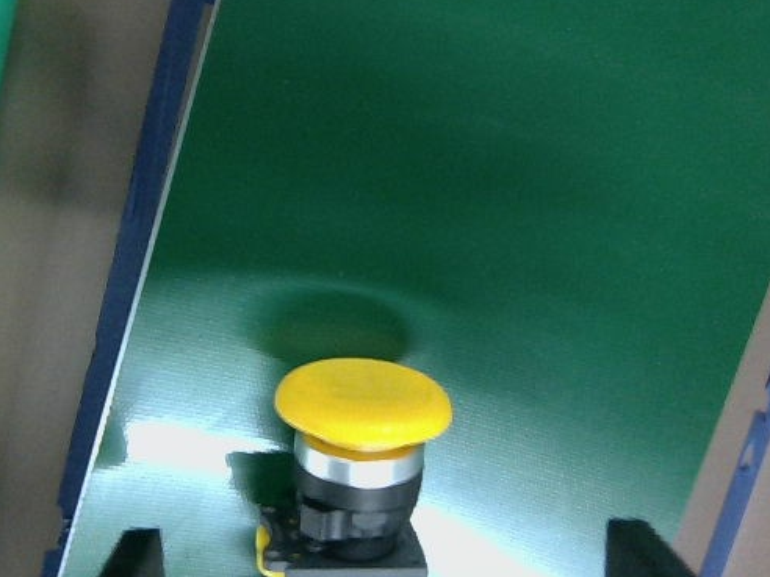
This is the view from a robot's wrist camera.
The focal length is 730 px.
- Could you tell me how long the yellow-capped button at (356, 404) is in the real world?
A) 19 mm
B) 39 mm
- B)
